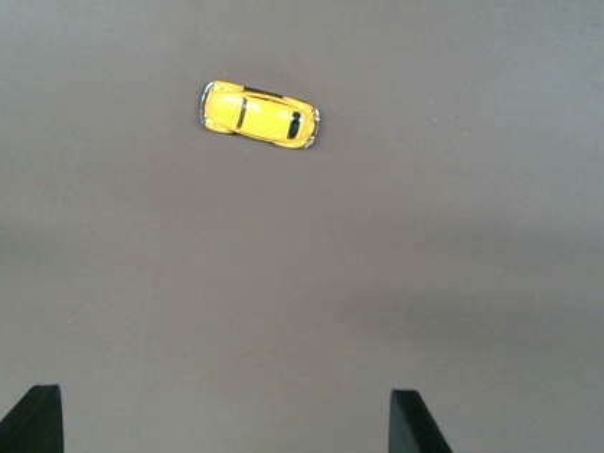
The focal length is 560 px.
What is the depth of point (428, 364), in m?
0.599
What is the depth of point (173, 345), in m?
0.600
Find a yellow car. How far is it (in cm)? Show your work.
Location: (232, 108)
Edges: (200, 101), (316, 130)
Apparent span = √((316 - 200)² + (130 - 101)²) = 120 px
Physical span ≈ 11.4 cm
Depth = focal length × physical span / apparent span = 560 × 11.4 / 120 = 53.2 cm
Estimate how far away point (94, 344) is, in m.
0.601
